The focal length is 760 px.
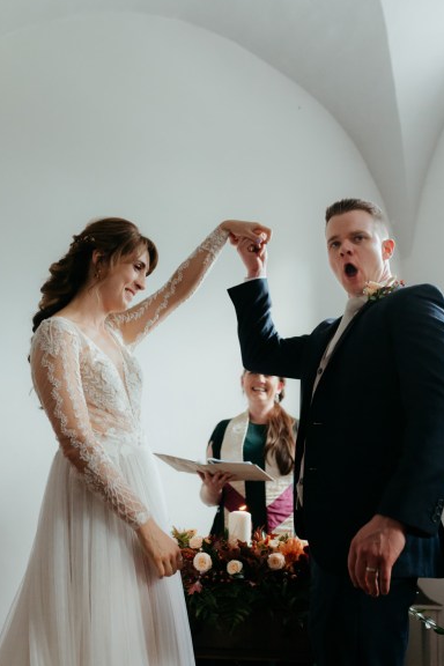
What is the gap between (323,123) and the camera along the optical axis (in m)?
5.60

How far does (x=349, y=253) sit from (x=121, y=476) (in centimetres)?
94

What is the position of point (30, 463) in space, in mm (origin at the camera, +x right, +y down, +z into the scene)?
(-986, 670, 3921)

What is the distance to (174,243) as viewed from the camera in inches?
187

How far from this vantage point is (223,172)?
508cm

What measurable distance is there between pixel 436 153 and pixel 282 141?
3.51 feet

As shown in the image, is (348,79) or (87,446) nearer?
(87,446)

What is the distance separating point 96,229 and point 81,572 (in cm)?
117

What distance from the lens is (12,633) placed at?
2.18m

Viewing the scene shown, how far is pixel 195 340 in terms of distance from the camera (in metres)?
4.78

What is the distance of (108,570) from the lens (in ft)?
7.08

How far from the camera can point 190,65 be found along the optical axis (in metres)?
5.03

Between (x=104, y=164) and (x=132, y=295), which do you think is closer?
(x=132, y=295)

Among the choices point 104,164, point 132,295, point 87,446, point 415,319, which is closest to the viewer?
point 415,319

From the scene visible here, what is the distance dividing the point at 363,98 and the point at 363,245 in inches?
133

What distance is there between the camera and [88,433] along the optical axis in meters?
2.21

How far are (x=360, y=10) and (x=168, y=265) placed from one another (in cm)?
198

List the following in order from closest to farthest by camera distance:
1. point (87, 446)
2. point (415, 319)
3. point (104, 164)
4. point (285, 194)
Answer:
point (415, 319)
point (87, 446)
point (104, 164)
point (285, 194)

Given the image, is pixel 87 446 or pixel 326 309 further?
pixel 326 309

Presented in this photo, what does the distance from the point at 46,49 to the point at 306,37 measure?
179cm

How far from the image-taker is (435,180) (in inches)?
207

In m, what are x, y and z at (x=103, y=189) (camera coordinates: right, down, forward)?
(-0.70, -0.84, 4.46)

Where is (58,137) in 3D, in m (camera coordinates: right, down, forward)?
(-0.93, -1.11, 4.31)
